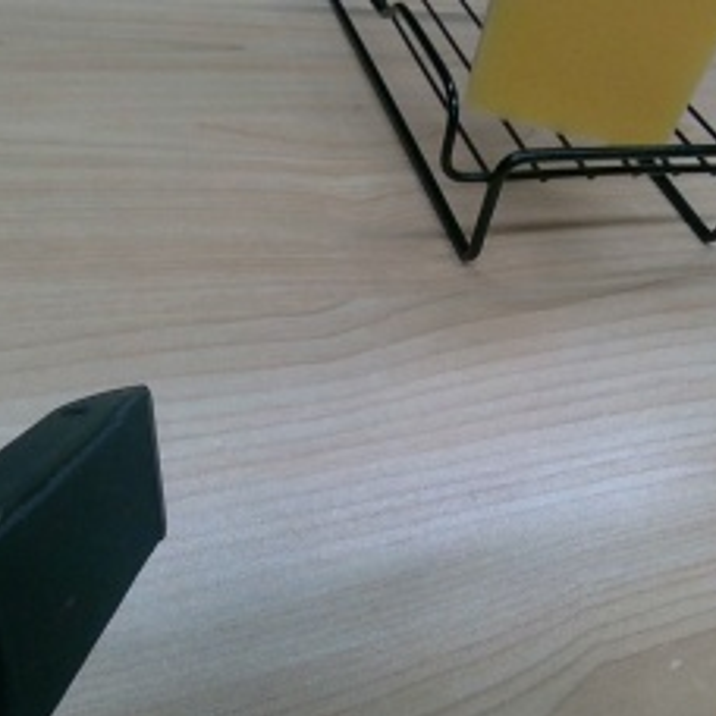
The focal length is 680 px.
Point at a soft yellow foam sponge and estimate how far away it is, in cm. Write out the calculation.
Location: (591, 67)
Edges: (472, 72), (705, 72)
Size in pixels = 705 - 472 = 233 px
True size ≈ 7.1 cm
Distance = focal length · true size / size in pixels = 680 · 7.1 / 233 = 20.7 cm
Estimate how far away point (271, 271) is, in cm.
21.6
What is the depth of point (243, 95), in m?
0.271
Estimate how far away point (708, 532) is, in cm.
18.7
